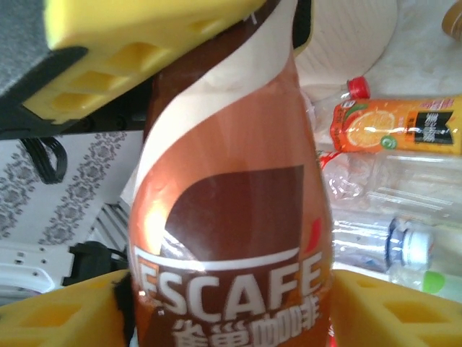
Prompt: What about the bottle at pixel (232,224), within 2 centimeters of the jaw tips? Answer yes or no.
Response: No

